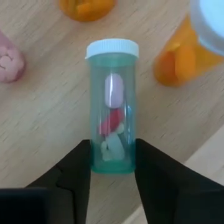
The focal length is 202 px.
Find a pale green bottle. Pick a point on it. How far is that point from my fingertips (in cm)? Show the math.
Where the fingertips would meet: pixel (110, 149), depth ≈ 11.0 cm
Pale green bottle: pixel (112, 106), depth ≈ 10.0 cm
Ahead = object depth - fingertip depth = 10.0 - 11.0 = -1.0 cm
Right of the fingertips ≈ 0.0 cm
Down from the fingertips ≈ -2.3 cm
Straight-line distance = √(ahead² + right² + down²) = √((-1.0)² + 0.0² + (-2.3)²) = 2.5 cm
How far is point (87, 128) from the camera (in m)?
0.11
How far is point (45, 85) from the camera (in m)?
0.12
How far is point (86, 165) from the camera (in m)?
0.08
